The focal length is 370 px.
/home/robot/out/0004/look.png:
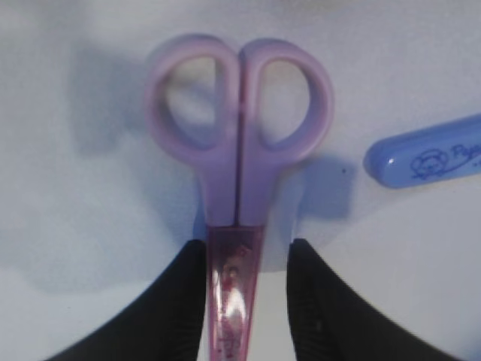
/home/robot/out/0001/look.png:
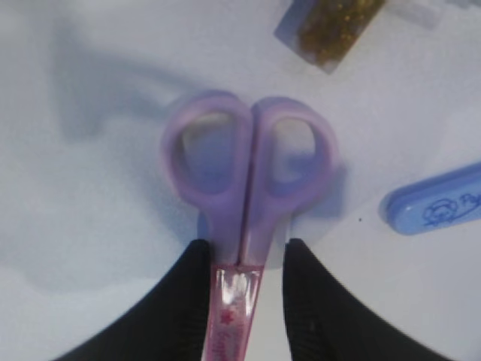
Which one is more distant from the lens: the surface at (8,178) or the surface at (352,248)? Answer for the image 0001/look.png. The surface at (352,248).
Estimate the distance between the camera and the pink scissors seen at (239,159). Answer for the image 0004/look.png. Around 0.111m.
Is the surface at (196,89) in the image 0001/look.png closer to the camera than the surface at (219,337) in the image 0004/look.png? Yes.
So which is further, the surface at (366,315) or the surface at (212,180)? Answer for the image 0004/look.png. The surface at (212,180).
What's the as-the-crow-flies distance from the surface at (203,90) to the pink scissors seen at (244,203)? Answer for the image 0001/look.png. Around 0.037m.
